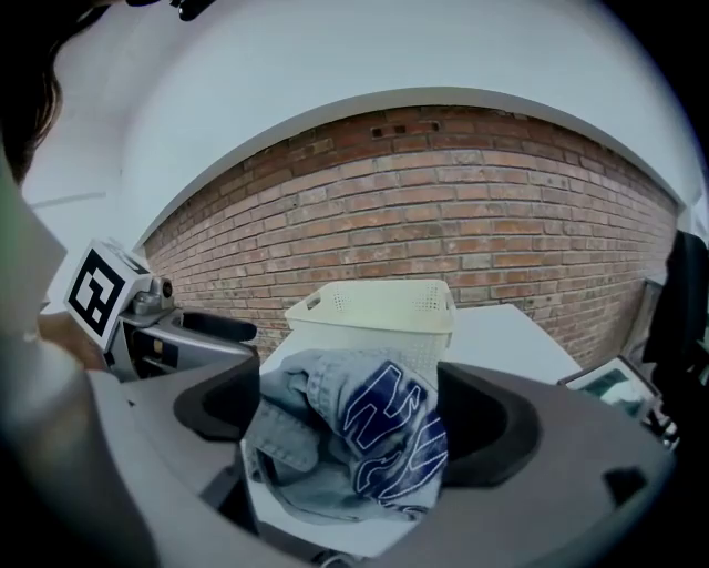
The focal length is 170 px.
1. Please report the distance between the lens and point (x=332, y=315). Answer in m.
0.56 m
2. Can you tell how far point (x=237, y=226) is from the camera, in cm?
67 cm
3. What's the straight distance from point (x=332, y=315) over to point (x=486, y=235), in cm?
59 cm
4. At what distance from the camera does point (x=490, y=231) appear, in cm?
45 cm
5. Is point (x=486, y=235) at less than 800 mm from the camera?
yep
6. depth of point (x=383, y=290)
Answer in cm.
49 cm
